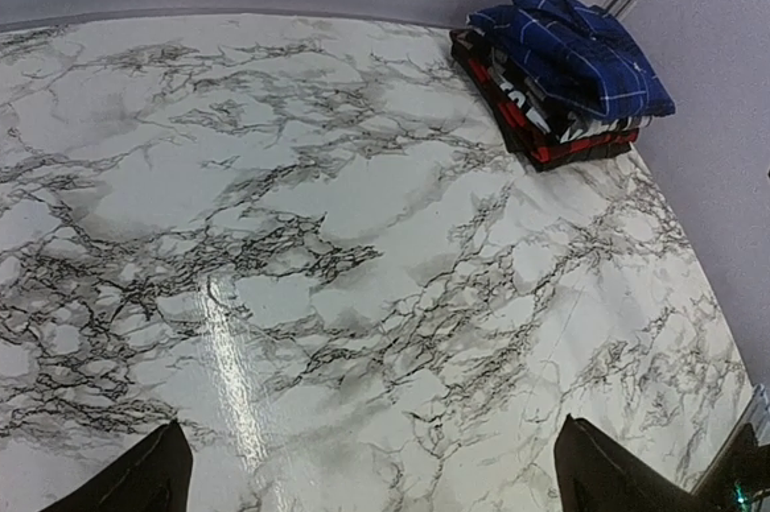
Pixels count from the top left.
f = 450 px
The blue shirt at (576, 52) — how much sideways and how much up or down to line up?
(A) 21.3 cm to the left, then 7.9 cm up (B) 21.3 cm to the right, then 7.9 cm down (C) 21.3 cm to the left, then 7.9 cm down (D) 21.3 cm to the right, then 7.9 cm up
D

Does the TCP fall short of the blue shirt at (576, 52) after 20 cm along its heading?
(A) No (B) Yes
B

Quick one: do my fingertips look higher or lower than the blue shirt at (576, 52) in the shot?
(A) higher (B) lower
B

